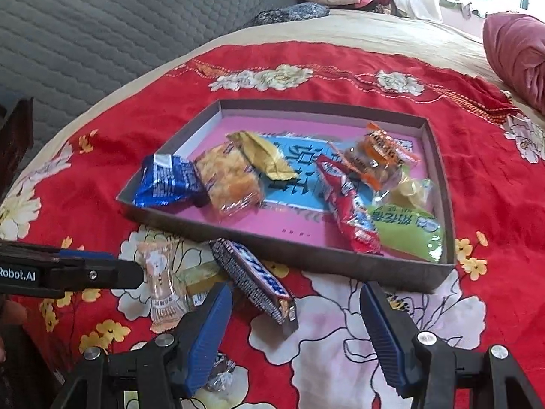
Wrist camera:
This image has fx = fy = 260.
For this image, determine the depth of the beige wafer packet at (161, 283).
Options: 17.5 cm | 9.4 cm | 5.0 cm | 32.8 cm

17.5 cm

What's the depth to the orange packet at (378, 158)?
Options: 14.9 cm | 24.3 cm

24.3 cm

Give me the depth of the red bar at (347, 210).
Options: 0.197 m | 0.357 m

0.197 m

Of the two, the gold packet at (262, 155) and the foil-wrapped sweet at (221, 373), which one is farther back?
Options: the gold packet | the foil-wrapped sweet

the gold packet

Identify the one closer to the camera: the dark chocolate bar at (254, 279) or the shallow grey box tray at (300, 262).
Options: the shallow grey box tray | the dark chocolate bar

the dark chocolate bar

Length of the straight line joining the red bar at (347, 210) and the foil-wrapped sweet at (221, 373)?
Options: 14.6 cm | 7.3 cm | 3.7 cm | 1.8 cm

14.6 cm

